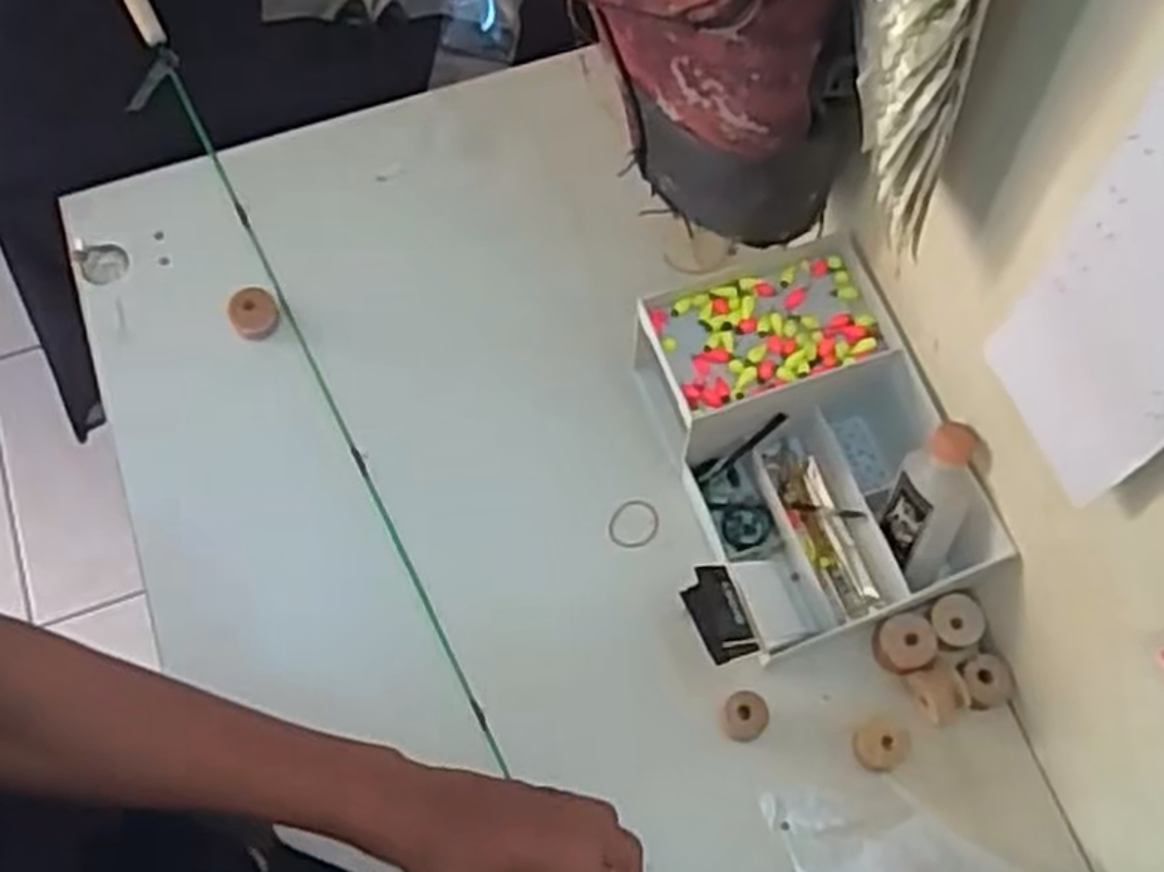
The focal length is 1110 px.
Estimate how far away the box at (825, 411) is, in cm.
70.7
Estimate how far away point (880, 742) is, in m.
0.67
